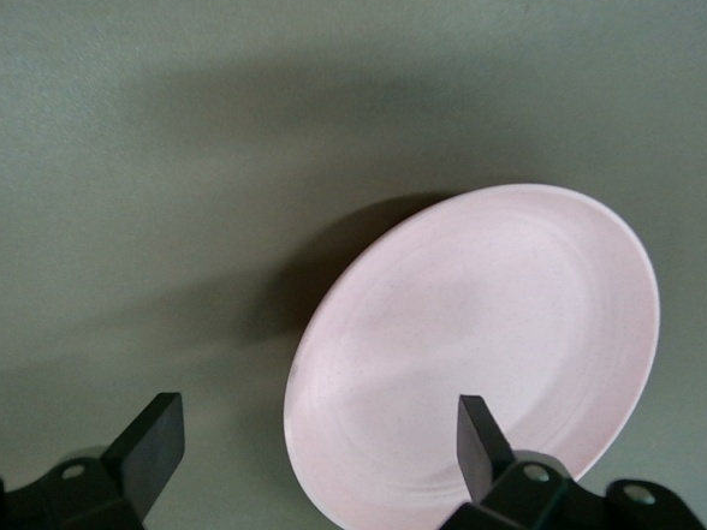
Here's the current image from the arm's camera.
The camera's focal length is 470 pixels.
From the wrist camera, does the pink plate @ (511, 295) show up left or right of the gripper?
right
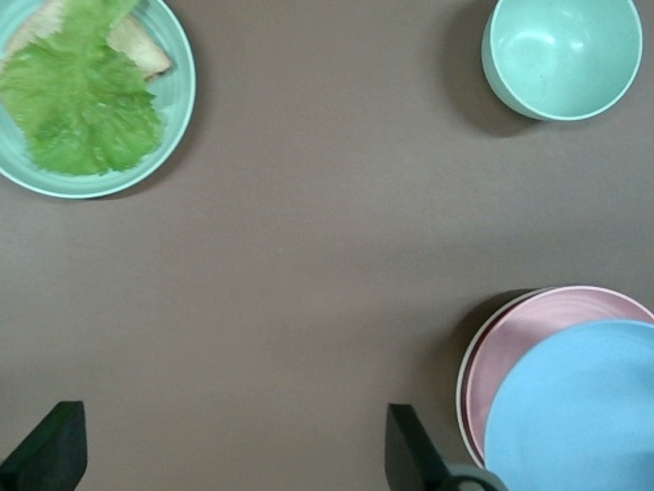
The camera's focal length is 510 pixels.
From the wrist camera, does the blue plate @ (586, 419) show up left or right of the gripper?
right
